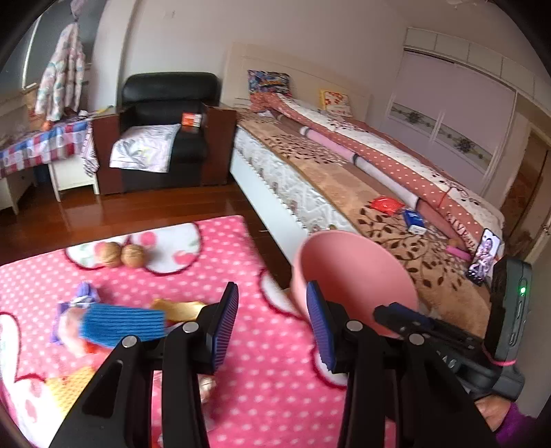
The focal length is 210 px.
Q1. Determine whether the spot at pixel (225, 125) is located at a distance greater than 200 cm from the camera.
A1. no

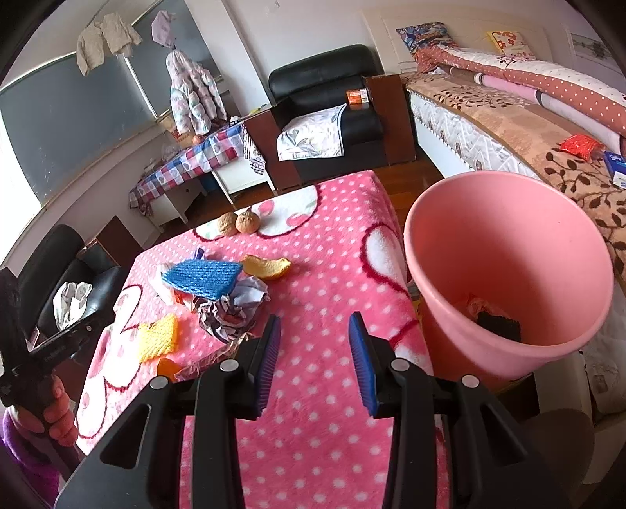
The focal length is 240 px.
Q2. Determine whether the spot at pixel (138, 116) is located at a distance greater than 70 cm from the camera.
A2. yes

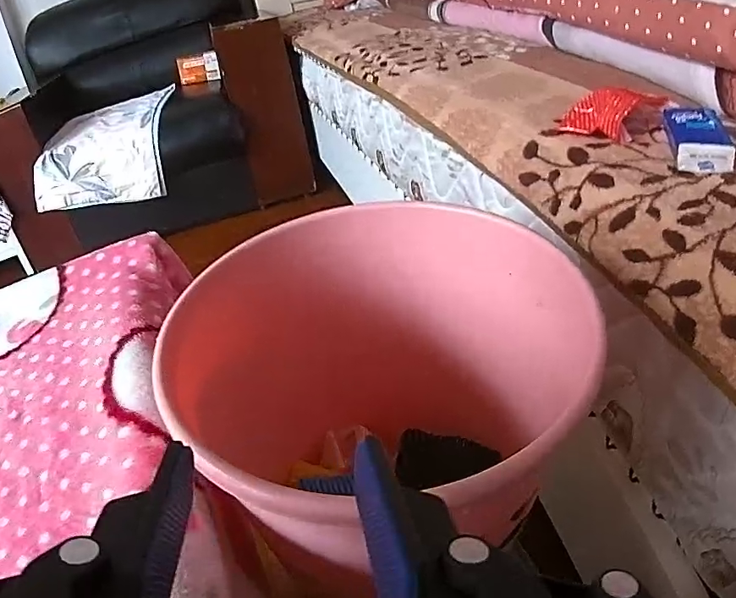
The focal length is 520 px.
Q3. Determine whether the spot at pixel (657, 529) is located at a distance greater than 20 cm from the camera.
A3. yes

